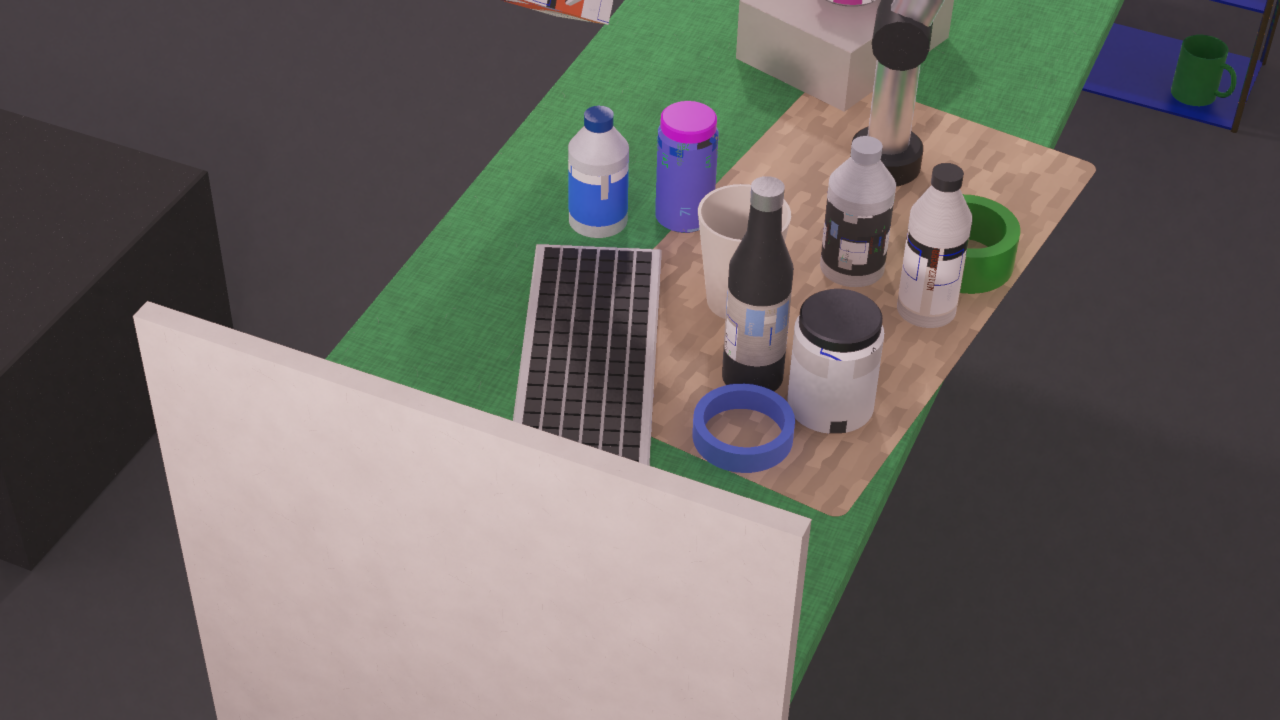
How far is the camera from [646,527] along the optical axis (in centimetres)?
146.5

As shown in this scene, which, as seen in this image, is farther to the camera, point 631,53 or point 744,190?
point 631,53

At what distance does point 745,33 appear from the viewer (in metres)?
2.255

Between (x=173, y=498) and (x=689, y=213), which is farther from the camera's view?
(x=689, y=213)

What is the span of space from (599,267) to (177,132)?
1.798 m

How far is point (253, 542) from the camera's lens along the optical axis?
169.9 cm

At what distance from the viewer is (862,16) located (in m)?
2.213

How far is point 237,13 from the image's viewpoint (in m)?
3.844

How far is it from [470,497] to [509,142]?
71.8 cm

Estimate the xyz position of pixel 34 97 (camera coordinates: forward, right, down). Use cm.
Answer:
(361.9, -113.3, -49.1)

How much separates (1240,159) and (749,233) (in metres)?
2.073

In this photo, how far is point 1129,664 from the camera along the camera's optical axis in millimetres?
2679

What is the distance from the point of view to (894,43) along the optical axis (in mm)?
1990

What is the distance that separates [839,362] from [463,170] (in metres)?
1.826

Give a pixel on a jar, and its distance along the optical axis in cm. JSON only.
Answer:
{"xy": [835, 361], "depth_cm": 175.6}

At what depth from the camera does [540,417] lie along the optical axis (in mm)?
1815

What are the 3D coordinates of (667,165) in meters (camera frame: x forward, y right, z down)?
(1.987, 0.028, -0.200)

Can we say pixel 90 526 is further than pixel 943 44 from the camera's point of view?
Yes
